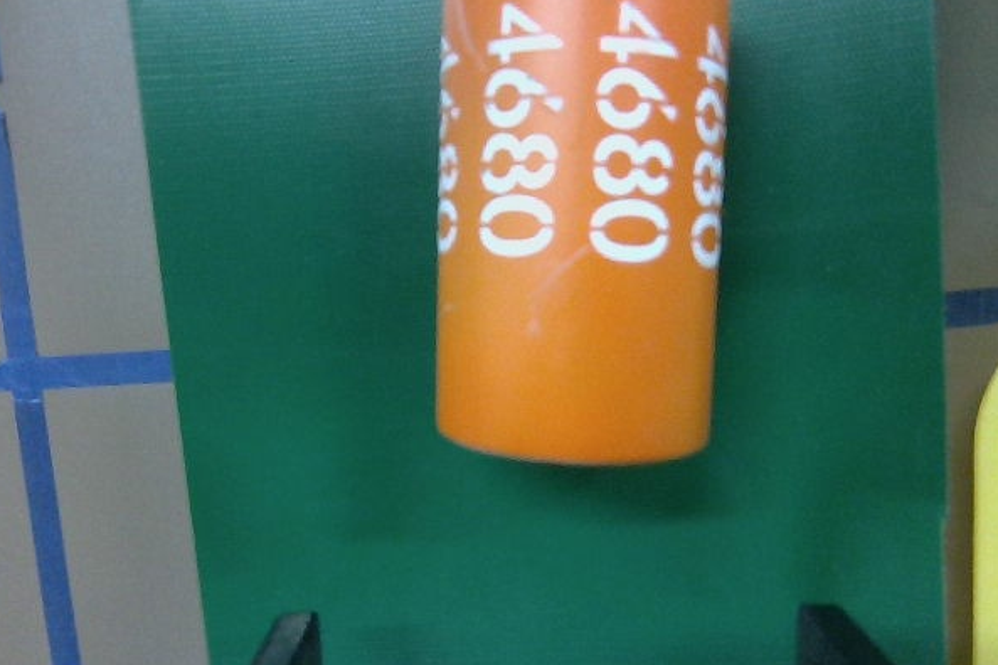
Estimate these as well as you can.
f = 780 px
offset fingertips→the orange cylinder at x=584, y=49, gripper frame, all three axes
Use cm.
0.1 centimeters to the right, 10.4 centimeters up, 3.8 centimeters back
